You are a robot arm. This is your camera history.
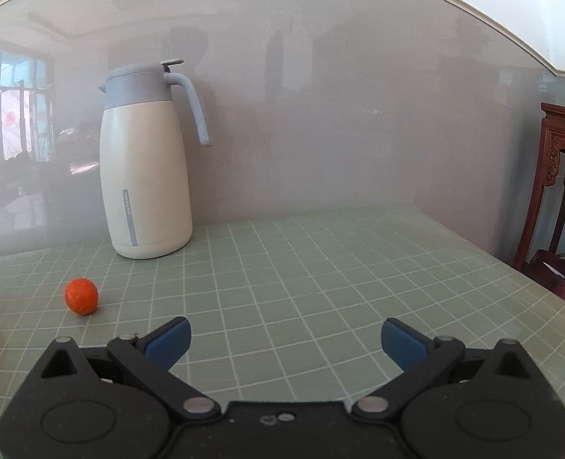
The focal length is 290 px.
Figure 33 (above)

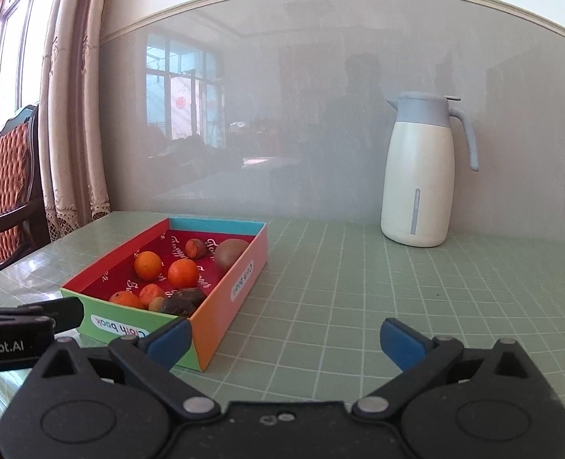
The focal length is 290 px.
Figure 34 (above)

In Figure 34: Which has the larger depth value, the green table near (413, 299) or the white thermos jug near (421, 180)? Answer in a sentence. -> Between the green table near (413, 299) and the white thermos jug near (421, 180), the one lying at greater depth is the white thermos jug.
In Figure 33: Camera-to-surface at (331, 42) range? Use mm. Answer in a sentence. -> The range from the camera to the surface at (331, 42) is 452 mm.
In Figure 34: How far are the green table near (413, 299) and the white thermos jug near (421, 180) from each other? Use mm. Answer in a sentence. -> The 3D distance between the green table near (413, 299) and the white thermos jug near (421, 180) comes to 208 mm.
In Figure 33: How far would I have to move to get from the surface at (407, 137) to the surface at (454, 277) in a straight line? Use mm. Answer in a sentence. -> distance from the surface at (407, 137) to the surface at (454, 277) is roughly 344 mm
